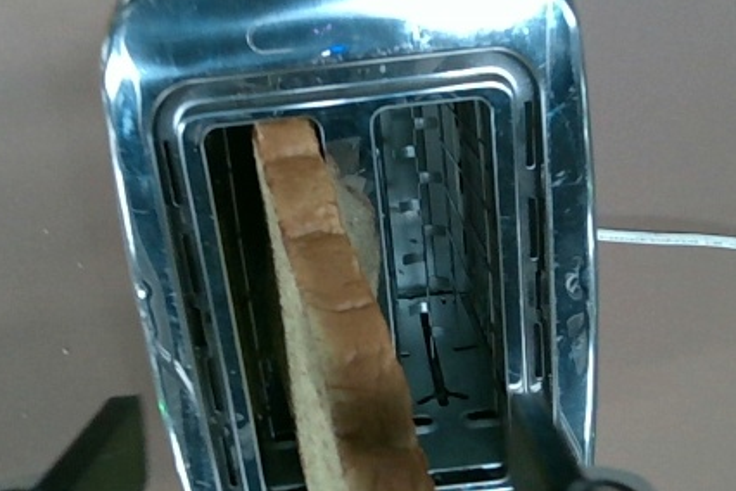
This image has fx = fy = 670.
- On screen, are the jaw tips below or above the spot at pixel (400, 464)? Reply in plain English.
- In the photo, the jaw tips are above the spot at pixel (400, 464).
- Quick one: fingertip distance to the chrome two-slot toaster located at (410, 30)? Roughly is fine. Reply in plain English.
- Estimated at 106 mm.
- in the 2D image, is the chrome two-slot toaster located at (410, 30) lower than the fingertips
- No.
